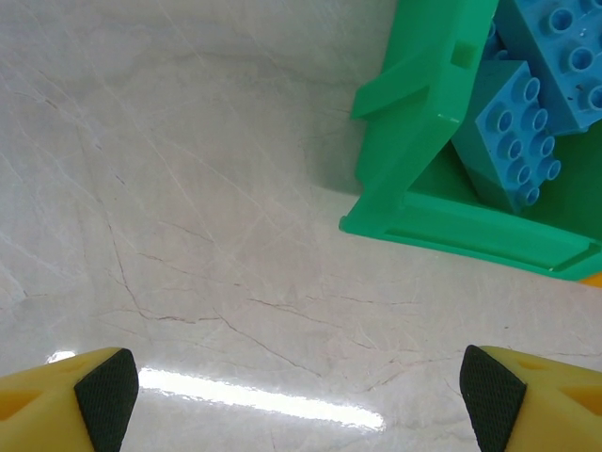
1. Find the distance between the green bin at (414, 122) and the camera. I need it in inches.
I'd say 4.4 inches.
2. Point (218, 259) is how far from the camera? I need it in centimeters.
Depth: 16.9 centimeters.
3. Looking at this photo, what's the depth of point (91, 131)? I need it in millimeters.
152 millimeters, roughly.
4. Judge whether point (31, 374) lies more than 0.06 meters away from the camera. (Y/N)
Y
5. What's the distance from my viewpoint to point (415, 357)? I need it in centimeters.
Roughly 19.6 centimeters from the viewpoint.
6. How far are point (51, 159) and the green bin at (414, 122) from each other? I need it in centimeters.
It's about 14.2 centimeters.
